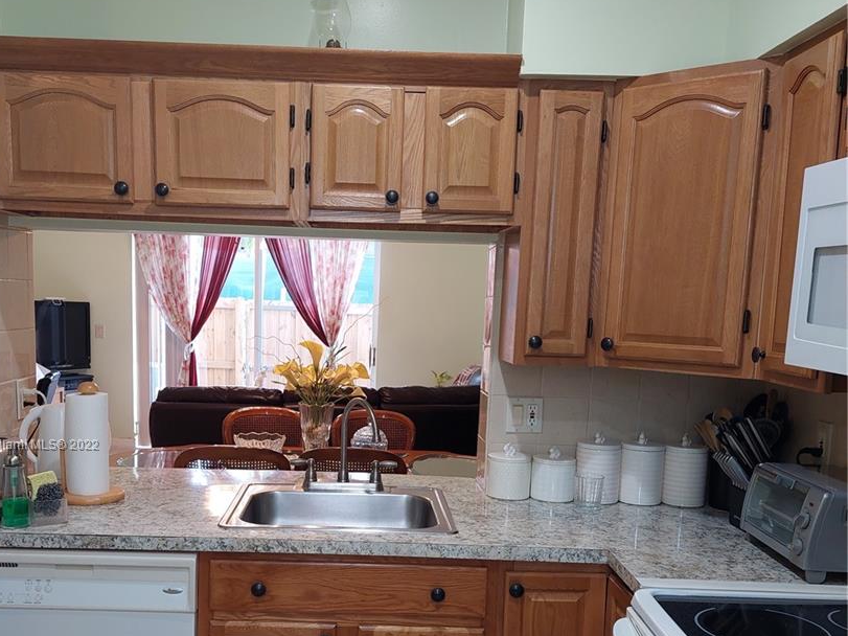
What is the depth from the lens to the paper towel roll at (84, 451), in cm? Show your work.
Edges: (85, 393), (88, 497)
True size across the view ≈ 29.9 cm
Size in pixels = √((88 − 85)² + (497 − 393)²) = 104 px
Focal length ≈ 870 px
Distance = focal length × true size ÷ size in pixels = 870 × 29.9 ÷ 104 = 250.1 cm
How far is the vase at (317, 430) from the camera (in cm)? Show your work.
Edges: (306, 403), (306, 451)
True size across the view ≈ 22.3 cm
Size in pixels = 451 − 403 = 48 px
Distance = focal length × true size ÷ size in pixels = 870 × 22.3 ÷ 48 = 404.2 cm
